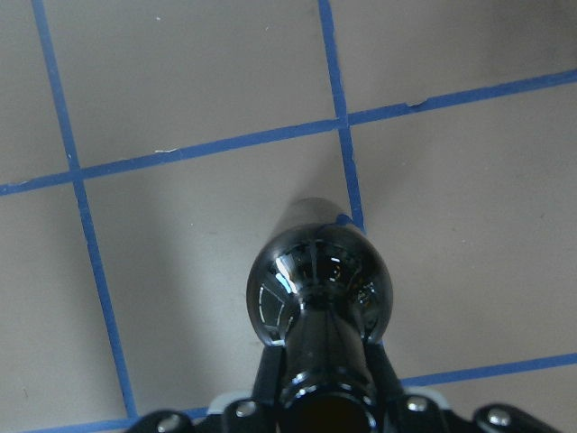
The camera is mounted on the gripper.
1. What is the true 3D distance from the point at (197, 272) to the point at (85, 290)?
About 11.0 centimeters
2. Tell me which of the point at (383, 245) and the point at (309, 256) sits nearer to the lens.
The point at (309, 256)
3. From the camera, how far is the point at (85, 290)?
About 38.8 centimeters
4. Could you estimate how far the point at (386, 16) is from the camera?
About 34.0 centimeters
5. Tell me the distance from the viewpoint to the point at (197, 272).
About 37.8 centimeters
